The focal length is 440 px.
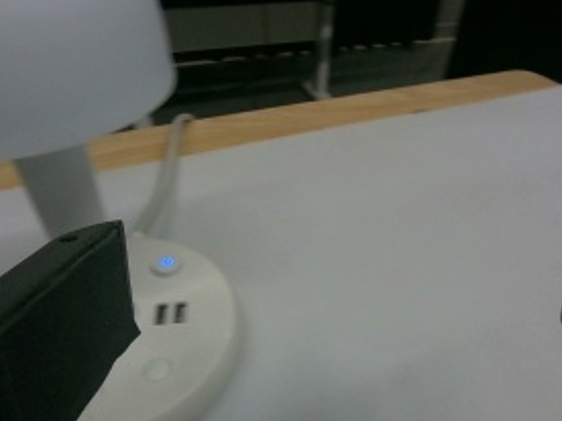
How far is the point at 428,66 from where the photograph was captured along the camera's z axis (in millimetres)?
2147

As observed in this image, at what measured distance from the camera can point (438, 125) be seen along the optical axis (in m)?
0.44

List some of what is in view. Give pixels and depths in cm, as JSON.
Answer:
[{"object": "small lit blue button", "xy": [167, 263], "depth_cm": 23.8}]

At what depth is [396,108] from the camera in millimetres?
500

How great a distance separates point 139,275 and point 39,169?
9.6 centimetres

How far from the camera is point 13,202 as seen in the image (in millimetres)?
326

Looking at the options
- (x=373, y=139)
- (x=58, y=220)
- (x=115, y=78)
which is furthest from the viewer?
(x=373, y=139)

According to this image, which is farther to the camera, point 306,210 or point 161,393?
point 306,210

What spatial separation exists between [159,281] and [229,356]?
5.6 cm

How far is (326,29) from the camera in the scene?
1580mm

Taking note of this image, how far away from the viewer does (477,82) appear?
565 mm

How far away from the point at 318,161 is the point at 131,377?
0.24 m

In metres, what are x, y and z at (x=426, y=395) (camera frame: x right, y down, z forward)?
(0.072, 0.092, 0.213)

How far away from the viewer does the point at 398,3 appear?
2089mm

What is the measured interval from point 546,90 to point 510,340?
1.315ft

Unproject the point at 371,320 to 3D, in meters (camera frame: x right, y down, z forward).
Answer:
(0.052, 0.063, 0.249)

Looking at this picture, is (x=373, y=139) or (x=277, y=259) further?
(x=373, y=139)

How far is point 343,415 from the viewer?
20.5 centimetres
